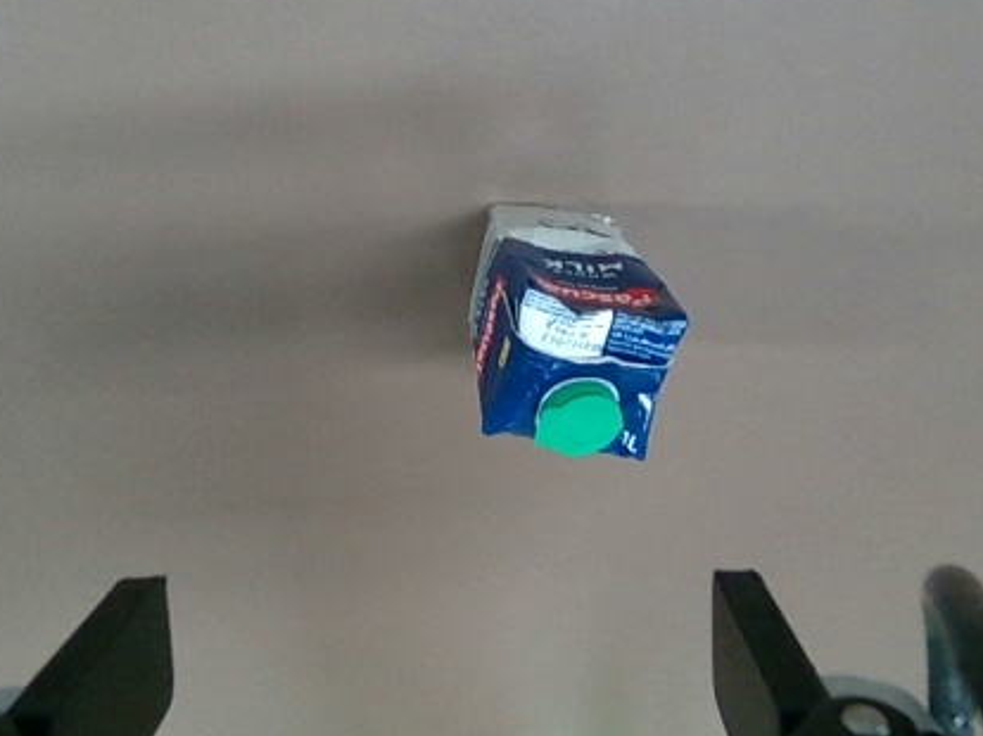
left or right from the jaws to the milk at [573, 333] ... right
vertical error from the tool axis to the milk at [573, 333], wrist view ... 0.8 centimeters up
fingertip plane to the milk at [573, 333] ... 18.3 centimeters
